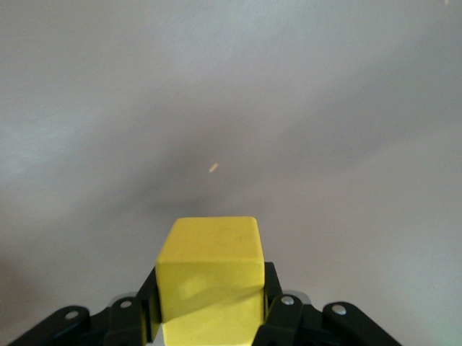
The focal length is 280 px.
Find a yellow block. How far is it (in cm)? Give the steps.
Location: (211, 262)
Edge pixels: (157, 281), (263, 281)
Span in pixels = 263 - 157 = 106 px
Physical span ≈ 4.8 cm
Depth = focal length * physical span / span in pixels = 280 * 4.8 / 106 = 12.7 cm
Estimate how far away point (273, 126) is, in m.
0.267
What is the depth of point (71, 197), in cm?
28.9
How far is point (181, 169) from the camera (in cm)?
28.0
